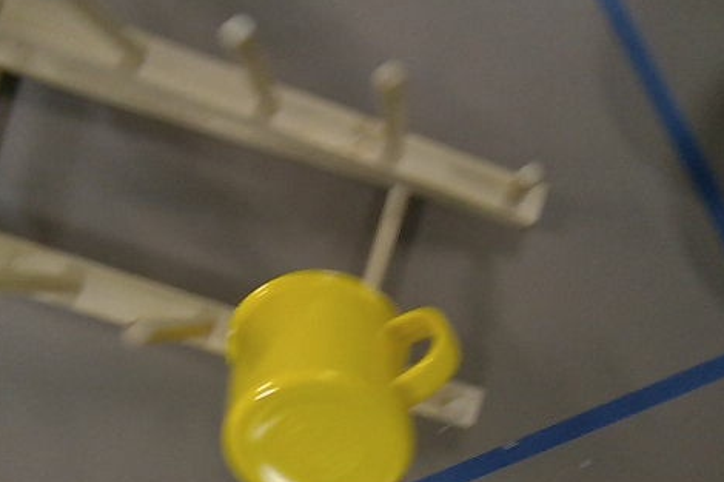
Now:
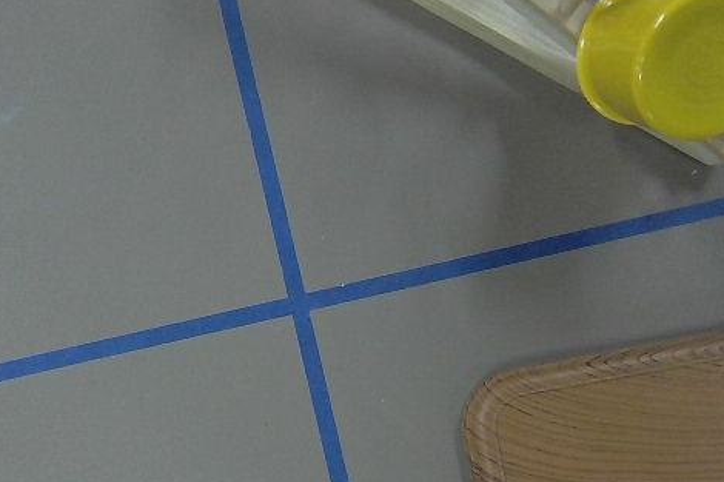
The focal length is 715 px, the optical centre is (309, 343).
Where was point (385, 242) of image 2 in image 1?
out of view
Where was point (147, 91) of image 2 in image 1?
out of view
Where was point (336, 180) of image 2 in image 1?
out of view
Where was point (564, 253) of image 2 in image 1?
out of view
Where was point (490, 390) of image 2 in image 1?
out of view
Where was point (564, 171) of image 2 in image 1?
hidden
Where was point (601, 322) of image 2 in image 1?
out of view
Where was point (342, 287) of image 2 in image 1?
out of view
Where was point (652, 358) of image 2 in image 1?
out of view
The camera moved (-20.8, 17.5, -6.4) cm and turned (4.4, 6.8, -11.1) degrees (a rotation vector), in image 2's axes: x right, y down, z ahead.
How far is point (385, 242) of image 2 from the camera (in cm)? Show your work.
Match in image 1: out of view, so can't triangulate
Depth ≈ 41.0 cm
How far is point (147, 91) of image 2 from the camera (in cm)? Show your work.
Match in image 1: out of view, so can't triangulate
Depth ≈ 41.1 cm
